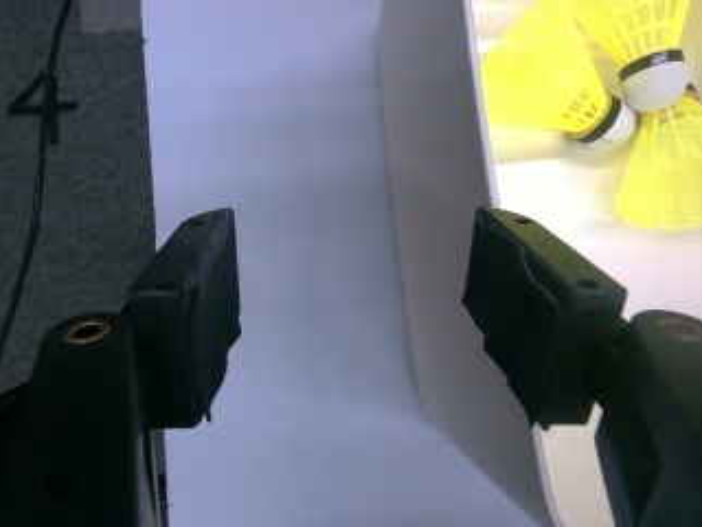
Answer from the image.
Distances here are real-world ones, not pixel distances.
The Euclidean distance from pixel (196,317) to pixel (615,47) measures 26.0 centimeters.
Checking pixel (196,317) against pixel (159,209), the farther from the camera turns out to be pixel (159,209).
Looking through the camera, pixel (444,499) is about 24.6 centimeters away.
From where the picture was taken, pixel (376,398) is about 24.9 centimeters away.
